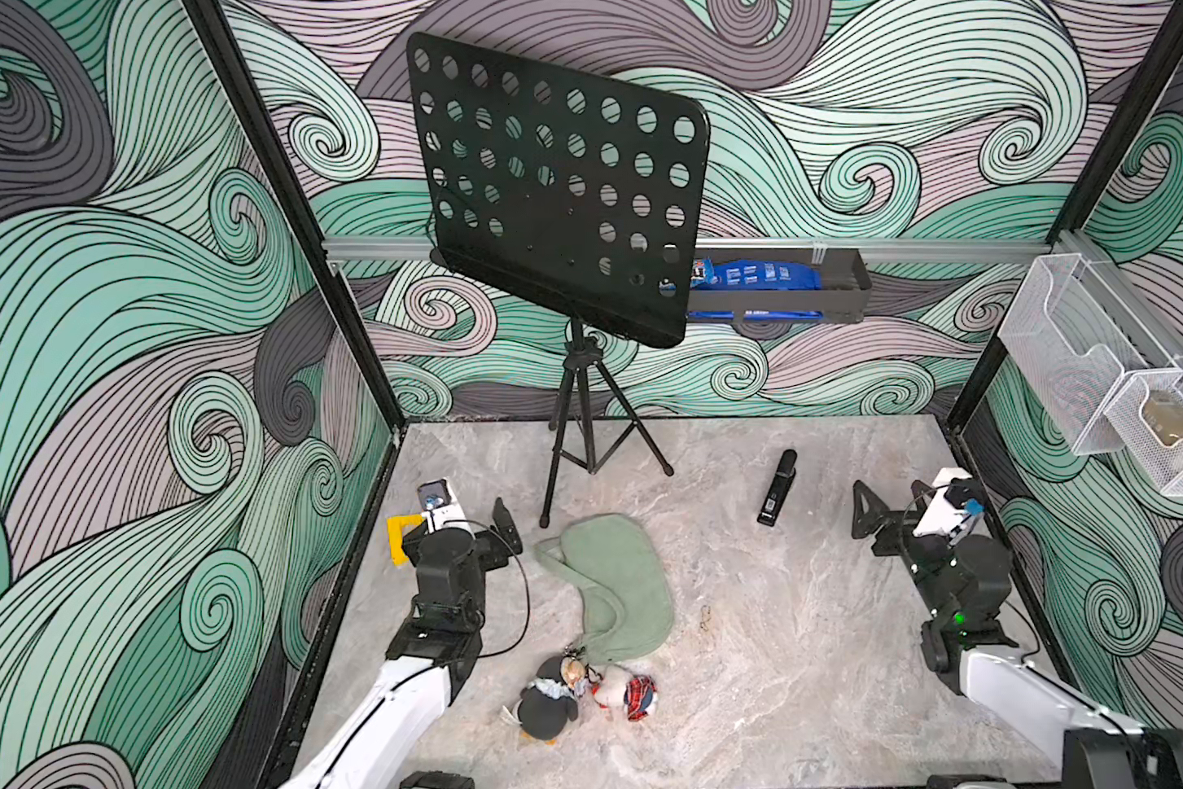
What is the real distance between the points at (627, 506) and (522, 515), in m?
0.193
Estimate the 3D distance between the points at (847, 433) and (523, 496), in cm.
66.7
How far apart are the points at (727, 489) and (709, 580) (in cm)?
19.6
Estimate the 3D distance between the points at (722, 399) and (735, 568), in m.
0.394
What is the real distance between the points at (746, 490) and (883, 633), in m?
0.340
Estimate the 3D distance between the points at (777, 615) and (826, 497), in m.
0.268
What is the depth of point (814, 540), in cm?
104.6
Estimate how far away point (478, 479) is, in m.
1.132
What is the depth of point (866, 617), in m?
0.950
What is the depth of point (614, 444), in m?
1.072
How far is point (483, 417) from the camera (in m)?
1.265
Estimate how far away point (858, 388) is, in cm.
122.3
